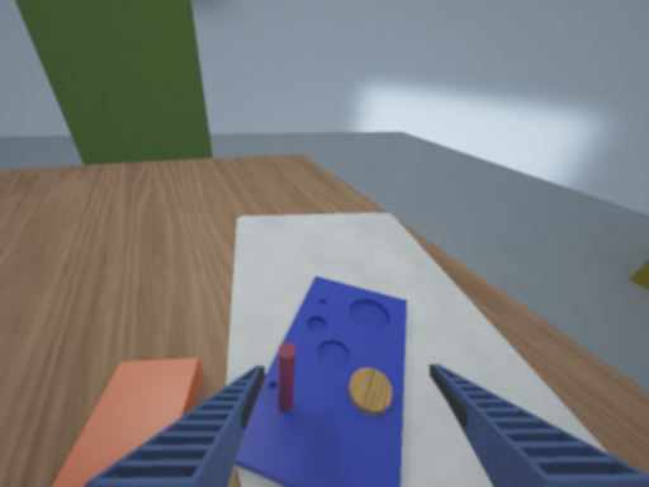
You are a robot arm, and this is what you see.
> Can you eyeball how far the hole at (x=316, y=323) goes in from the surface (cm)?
0.7 centimetres
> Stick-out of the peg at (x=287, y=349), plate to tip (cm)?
6.9 centimetres
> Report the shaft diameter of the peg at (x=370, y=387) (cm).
3.4 centimetres
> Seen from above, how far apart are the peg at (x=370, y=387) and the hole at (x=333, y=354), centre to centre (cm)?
4.2 centimetres
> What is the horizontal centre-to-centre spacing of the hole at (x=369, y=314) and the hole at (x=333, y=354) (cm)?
6.4 centimetres
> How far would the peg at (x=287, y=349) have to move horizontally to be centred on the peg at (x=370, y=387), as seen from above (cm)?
6.7 centimetres
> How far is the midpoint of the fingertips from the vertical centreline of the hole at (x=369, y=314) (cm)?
12.7 centimetres
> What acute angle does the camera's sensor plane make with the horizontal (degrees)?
56°
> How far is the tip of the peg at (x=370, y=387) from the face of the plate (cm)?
0.7 centimetres
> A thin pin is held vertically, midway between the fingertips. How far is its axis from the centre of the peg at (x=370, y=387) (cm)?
5.0 centimetres
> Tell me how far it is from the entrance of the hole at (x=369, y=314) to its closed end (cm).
0.8 centimetres
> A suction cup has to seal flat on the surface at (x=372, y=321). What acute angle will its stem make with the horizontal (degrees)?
90°
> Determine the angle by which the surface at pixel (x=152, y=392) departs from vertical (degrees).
90°
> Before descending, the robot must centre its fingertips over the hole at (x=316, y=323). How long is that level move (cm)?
10.2 centimetres
